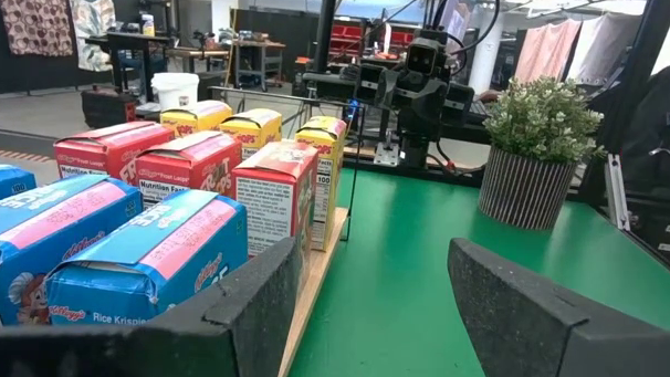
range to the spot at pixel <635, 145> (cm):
71.5
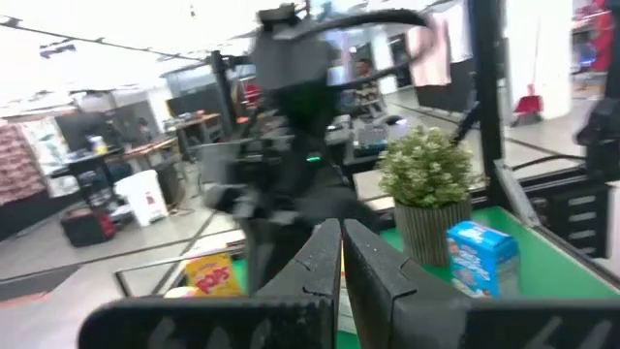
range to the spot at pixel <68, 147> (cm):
379.2
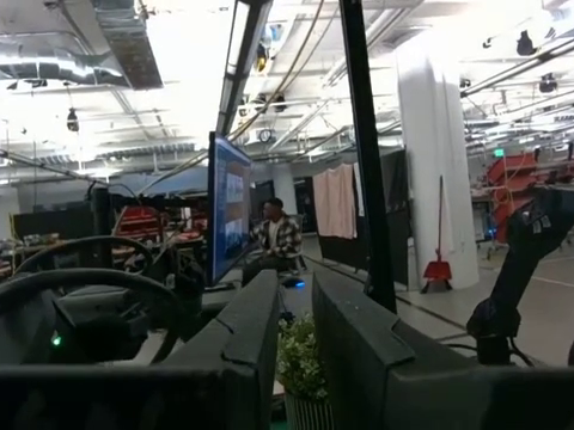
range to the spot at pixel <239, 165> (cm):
145.2
